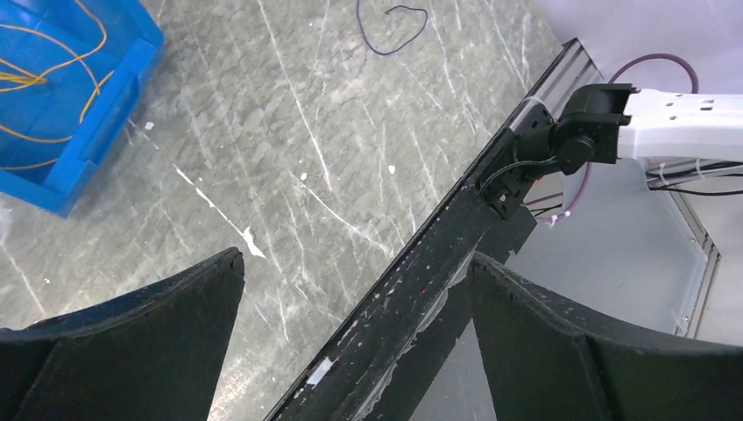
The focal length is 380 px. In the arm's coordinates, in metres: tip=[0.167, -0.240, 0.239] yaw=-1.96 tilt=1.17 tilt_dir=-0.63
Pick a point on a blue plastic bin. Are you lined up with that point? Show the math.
Blue plastic bin: pixel (39, 109)
Going straight down, the gripper lands at: (244, 279)
Offset right in the picture ~ -0.164 m
Offset up in the picture ~ 0.124 m
Picture right, in the arm's axes = (cos(yaw), sin(yaw)) = (cos(-1.96), sin(-1.96)) = (-0.379, -0.925)
Picture up, in the arm's axes = (-sin(yaw), cos(yaw)) = (0.925, -0.379)
Move = offset right * picture right + offset up * picture up = -0.164 * (-0.379, -0.925) + 0.124 * (0.925, -0.379) = (0.177, 0.105) m
Goal = tip + move = (0.167, -0.240) + (0.177, 0.105) = (0.344, -0.135) m
Length of the move = sqrt(0.177**2 + 0.105**2) = 0.206 m
Lined up (within 0.02 m)? 0.206 >= 0.02, so no
